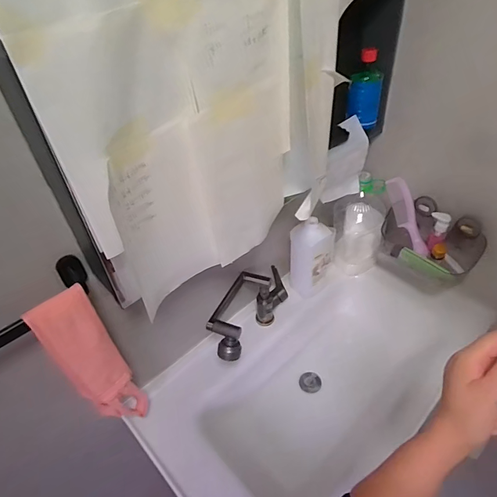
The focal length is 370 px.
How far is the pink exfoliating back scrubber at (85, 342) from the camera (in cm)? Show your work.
Opposite edges: (66, 289), (142, 417)
True span ≈ 25.3 cm
Span in pixels = √((142 - 66)² + (417 - 289)²) = 149 px
Distance = focal length × true span / span in pixels = 370 × 25.3 / 149 = 62.8 cm
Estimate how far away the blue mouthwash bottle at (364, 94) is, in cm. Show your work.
Opposite edges: (374, 47), (364, 130)
True span ≈ 18.3 cm
Span in pixels = √((374 - 364)² + (130 - 47)²) = 84 px
Distance = focal length × true span / span in pixels = 370 × 18.3 / 84 = 80.6 cm
